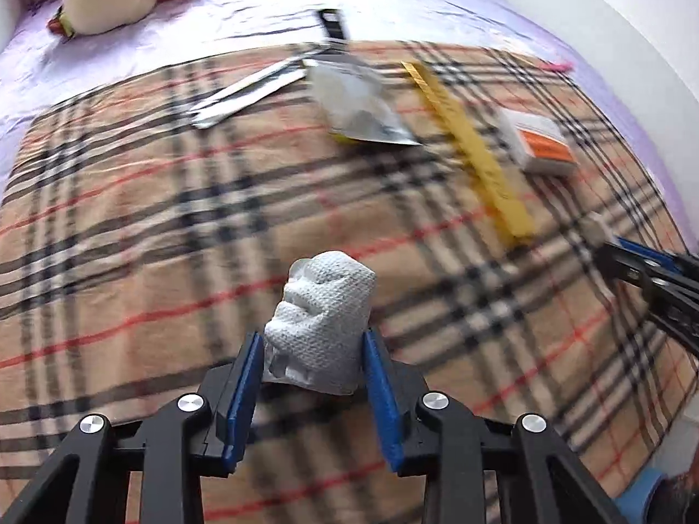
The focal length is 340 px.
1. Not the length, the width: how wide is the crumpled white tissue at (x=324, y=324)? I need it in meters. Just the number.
0.034
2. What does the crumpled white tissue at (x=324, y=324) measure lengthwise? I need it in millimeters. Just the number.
50
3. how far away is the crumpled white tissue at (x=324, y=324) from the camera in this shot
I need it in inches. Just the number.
4.2
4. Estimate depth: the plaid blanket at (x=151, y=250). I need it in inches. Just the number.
5.8
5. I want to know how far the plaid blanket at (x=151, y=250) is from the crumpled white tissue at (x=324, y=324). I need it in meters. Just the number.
0.094
